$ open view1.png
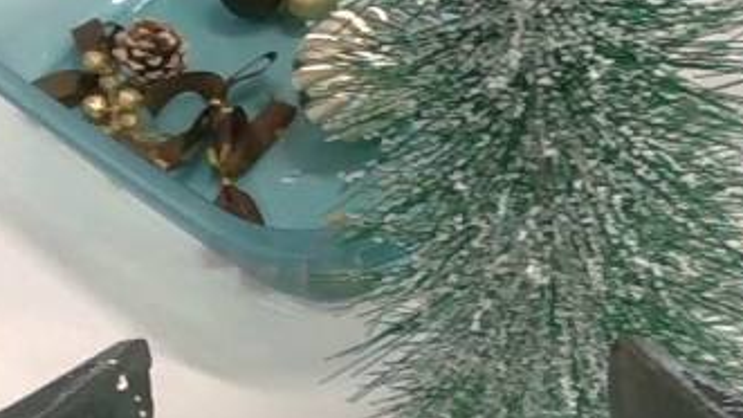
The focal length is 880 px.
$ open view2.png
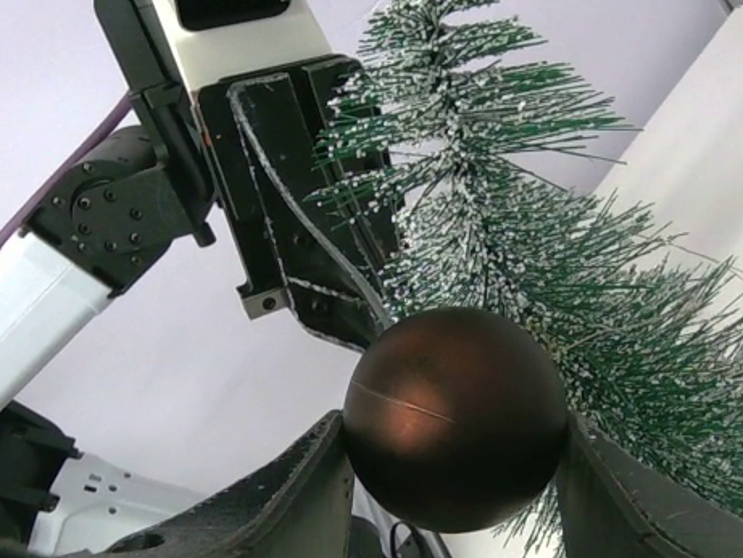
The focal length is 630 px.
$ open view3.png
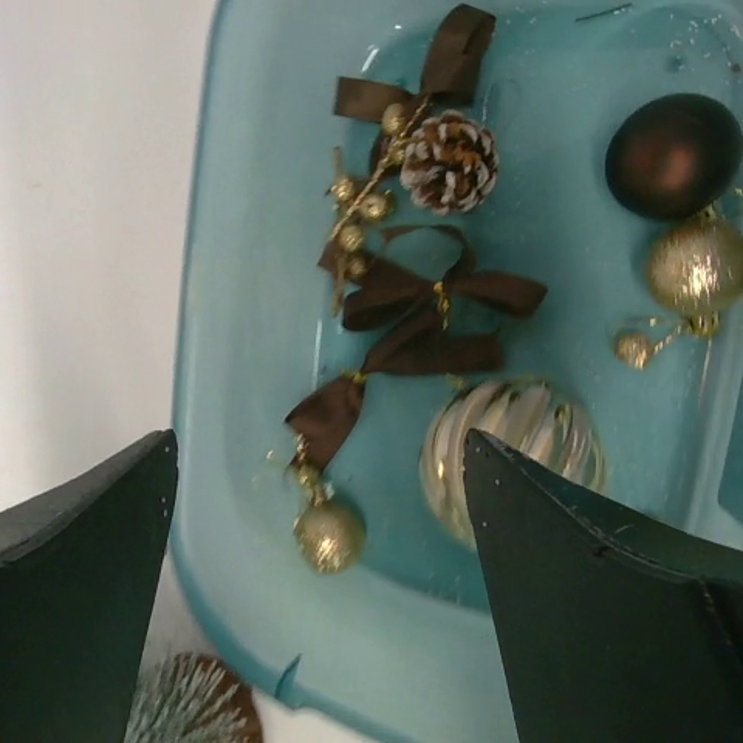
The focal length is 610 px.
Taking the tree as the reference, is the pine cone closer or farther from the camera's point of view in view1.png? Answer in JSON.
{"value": "farther"}
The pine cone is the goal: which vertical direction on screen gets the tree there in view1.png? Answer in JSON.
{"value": "up"}
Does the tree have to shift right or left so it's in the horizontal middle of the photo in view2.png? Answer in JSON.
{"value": "left"}
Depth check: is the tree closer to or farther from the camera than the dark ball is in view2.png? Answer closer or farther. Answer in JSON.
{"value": "farther"}
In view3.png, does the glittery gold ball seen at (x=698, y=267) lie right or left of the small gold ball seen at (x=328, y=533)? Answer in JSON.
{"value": "right"}
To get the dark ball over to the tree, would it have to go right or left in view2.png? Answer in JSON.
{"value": "right"}
